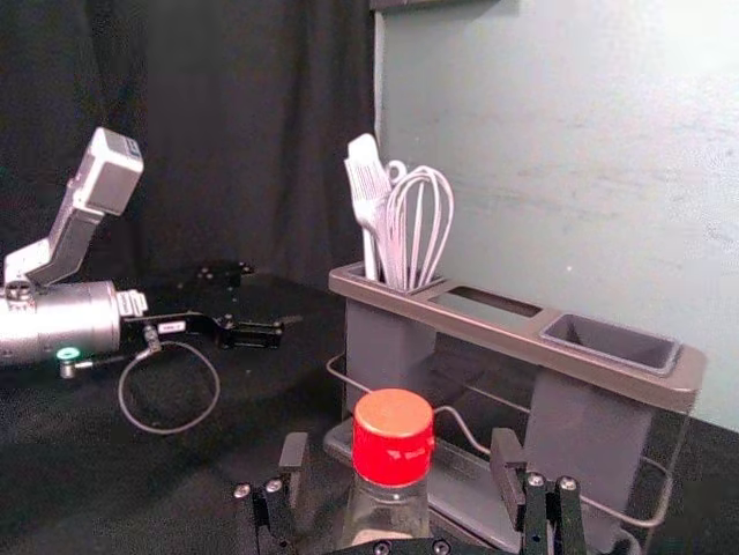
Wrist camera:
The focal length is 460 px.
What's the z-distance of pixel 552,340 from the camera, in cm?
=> 24.5 centimetres
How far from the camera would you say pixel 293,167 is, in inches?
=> 35.1 inches
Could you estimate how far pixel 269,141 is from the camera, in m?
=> 0.850 metres
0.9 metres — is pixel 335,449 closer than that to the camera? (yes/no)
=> yes
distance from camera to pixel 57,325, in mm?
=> 325 millimetres
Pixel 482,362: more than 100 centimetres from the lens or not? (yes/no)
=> no
